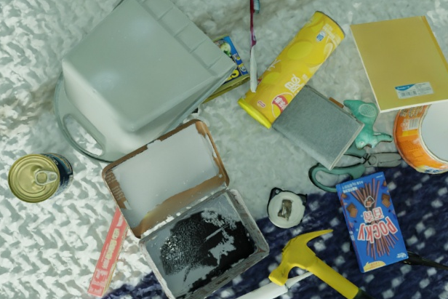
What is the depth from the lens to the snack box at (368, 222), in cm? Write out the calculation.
Edges: (358, 178), (385, 265)
Real size parallel to the image plane: about 15.8 cm
Apparent size = sqrt((385 - 358)^2 + (265 - 178)^2) = 91 px
Focal length: about 670 px
Distance = focal length * real size / apparent size = 670 * 15.8 / 91 = 116.3 cm
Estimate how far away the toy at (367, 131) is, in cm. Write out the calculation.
Edges: (358, 100), (372, 147)
Real size parallel to the image plane: about 8.8 cm
Apparent size = sqrt((372 - 358)^2 + (147 - 100)^2) = 49 px
Distance = focal length * real size / apparent size = 670 * 8.8 / 49 = 120.3 cm
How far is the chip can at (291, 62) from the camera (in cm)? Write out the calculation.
Edges: (334, 21), (251, 117)
Real size parallel to the image plane: about 21.8 cm
Apparent size = sqrt((334 - 251)^2 + (117 - 21)^2) = 127 px
Distance = focal length * real size / apparent size = 670 * 21.8 / 127 = 115.0 cm
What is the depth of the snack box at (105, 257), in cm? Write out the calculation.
Edges: (123, 215), (94, 296)
Real size parallel to the image plane: about 14.0 cm
Apparent size = sqrt((123 - 94)^2 + (296 - 215)^2) = 86 px
Distance = focal length * real size / apparent size = 670 * 14.0 / 86 = 109.1 cm
